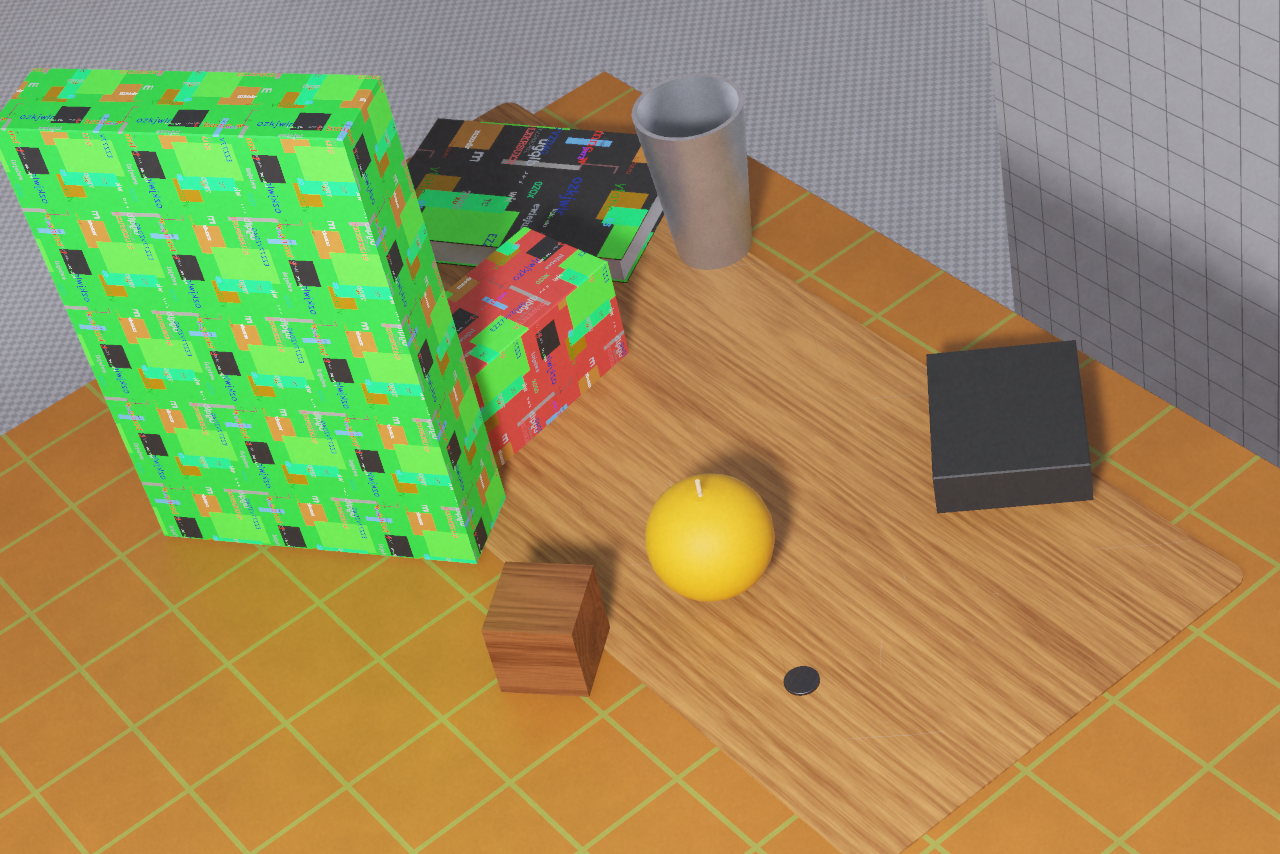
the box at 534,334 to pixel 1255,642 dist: 0.43 m.
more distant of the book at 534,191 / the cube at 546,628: The book.
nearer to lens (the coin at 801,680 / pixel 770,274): The coin at 801,680.
